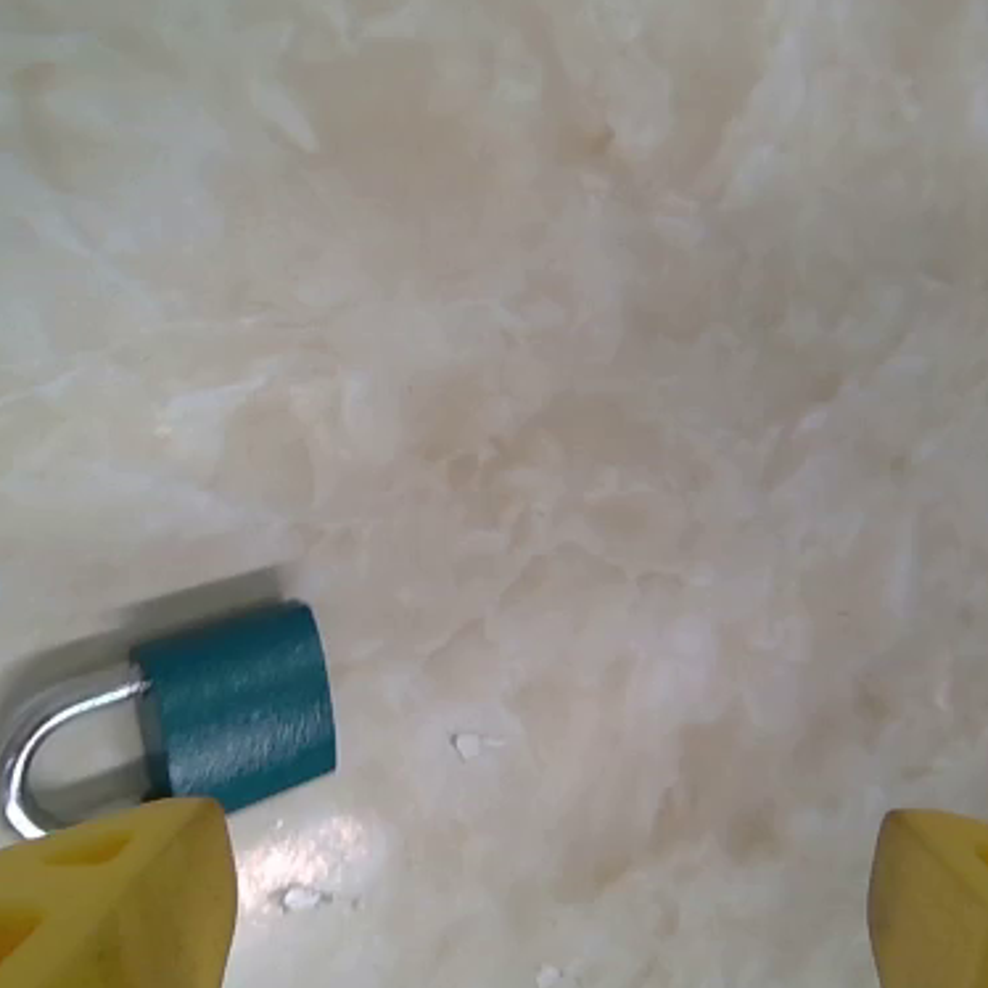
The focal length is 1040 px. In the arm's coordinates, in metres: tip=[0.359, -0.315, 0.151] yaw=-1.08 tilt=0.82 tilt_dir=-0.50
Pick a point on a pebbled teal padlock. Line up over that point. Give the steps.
Pebbled teal padlock: pixel (231, 693)
Where the gripper would land: (75, 638)
Offset right in the picture ≈ 0.023 m
Offset up in the picture ≈ -0.011 m
Picture right, in the arm's axes = (cos(yaw), sin(yaw)) = (cos(-1.08), sin(-1.08)) = (0.471, -0.882)
Picture up, in the arm's axes = (-sin(yaw), cos(yaw)) = (0.882, 0.471)
Move = offset right × picture right + offset up × picture up = 0.023 × (0.471, -0.882) + (-0.011) × (0.882, 0.471) = (0.001, -0.025) m
Target = tip + move = (0.359, -0.315) + (0.001, -0.025) = (0.360, -0.340) m
Length of the move = √(0.001² + (-0.025)²) = 0.025 m
Lined up already (within 0.02 m)? 0.025 ≥ 0.02, so no
